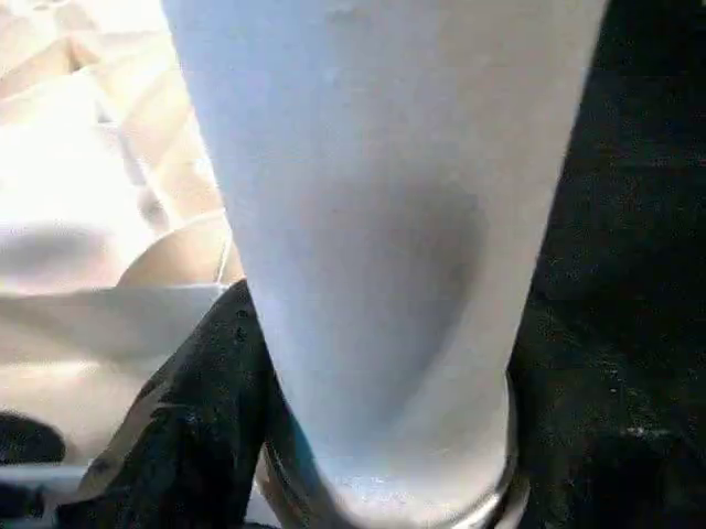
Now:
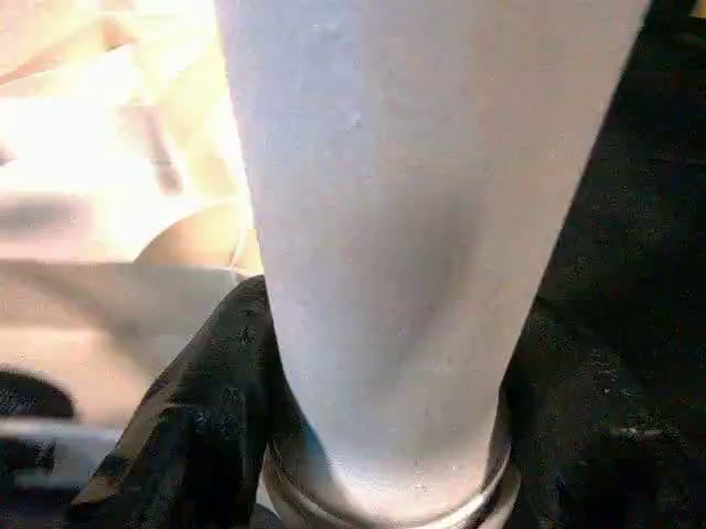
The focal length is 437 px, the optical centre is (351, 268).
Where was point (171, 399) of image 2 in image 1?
on the gripper
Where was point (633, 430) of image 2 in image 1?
on the gripper
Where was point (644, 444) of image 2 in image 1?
on the gripper
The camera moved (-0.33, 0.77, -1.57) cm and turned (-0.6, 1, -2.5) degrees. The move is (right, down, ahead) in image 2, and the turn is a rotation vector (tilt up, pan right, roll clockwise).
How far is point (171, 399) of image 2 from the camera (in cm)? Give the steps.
Match in image 1: it moves with the camera, so can't triangulate
Depth by eye: about 6.0 cm
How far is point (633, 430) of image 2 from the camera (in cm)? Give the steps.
Match in image 1: it moves with the camera, so can't triangulate
Depth by eye: about 5.8 cm
